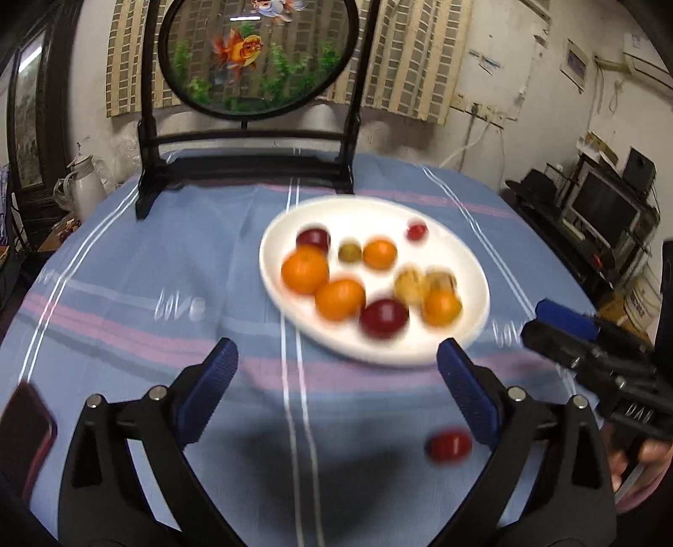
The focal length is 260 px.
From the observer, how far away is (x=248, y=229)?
0.314 meters

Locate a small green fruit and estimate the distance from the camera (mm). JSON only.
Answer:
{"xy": [350, 252], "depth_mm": 280}

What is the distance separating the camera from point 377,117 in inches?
36.84

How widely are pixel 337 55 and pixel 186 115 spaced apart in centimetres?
88.1

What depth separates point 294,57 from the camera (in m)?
0.281

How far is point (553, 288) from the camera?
32.0cm

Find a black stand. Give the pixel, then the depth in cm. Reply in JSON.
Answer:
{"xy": [245, 170], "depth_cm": 38.6}

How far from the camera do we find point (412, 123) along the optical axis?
0.954 m

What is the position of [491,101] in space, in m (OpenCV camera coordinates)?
(0.725, -0.775, 0.866)

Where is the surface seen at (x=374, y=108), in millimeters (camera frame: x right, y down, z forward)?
(148, -619, 867)

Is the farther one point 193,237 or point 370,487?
point 193,237

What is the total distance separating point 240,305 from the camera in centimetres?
23.4

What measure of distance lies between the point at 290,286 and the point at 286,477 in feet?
0.524

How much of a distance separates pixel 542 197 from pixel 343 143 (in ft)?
3.602

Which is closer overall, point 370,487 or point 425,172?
point 370,487

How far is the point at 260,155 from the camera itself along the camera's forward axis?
381 mm

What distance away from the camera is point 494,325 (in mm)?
256

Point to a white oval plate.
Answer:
(425,349)

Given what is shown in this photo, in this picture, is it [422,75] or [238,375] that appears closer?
[238,375]

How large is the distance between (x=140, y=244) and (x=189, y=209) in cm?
9.7
